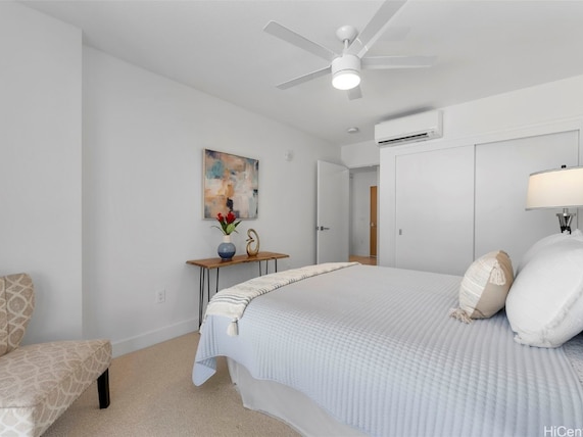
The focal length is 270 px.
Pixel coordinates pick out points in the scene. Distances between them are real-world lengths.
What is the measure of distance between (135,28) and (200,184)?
1.32m

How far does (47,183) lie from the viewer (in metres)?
1.80

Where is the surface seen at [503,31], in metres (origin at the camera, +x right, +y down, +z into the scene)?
(1.45, -1.28, 1.82)

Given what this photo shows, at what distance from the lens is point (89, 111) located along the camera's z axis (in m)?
2.14

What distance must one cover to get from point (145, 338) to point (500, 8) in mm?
3517

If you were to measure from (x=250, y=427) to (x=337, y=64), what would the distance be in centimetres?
215

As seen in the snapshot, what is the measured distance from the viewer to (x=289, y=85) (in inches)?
80.3

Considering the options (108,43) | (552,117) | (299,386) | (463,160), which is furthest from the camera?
(463,160)

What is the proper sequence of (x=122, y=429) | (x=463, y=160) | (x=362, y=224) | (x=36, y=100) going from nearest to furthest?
(x=122, y=429) → (x=36, y=100) → (x=463, y=160) → (x=362, y=224)

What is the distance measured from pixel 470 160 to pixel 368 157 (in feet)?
5.50

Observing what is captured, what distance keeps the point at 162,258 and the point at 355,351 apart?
2.08 meters

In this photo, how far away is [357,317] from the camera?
3.99ft

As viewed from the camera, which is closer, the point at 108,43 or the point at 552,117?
the point at 108,43

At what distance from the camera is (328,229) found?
170 inches

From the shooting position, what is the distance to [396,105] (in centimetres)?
306

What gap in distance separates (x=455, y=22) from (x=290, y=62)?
1.18 meters

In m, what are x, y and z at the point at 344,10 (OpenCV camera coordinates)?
(0.33, -1.26, 1.66)

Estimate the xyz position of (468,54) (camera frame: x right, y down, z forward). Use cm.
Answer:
(139, -128, 211)

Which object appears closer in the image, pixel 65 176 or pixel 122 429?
pixel 122 429

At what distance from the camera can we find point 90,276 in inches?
84.6

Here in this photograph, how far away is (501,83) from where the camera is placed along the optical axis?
2.56 metres

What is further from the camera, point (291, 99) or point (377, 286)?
point (291, 99)

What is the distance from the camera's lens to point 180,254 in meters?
2.67
